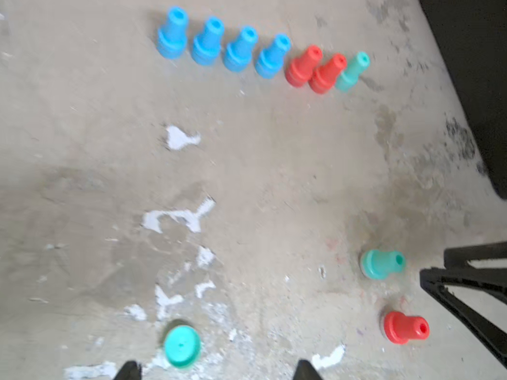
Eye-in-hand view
With a depth crop keeping only points closer than some threshold, which of the teal cap at (184, 343) or the red cap at (325, 74) could be kept while the other is removed?
Answer: The teal cap
With view-space z negative in front of the camera, would the red cap at (325, 74) or the teal cap at (184, 343) have a z of greater magnitude? Answer the red cap at (325, 74) or the teal cap at (184, 343).
Answer: The red cap
If the teal cap at (184, 343) is to end up where the red cap at (325, 74) is now, must it go right or left in the camera view?
Answer: Right
In a horizontally flipped copy of this photo, which side of the teal cap at (184, 343) would the red cap at (325, 74) be on: left or right?
Answer: Left
If you index the photo as a matrix with rows counted from the top, does the red cap at (325, 74) sit in an earlier row than the teal cap at (184, 343)?
Answer: Yes
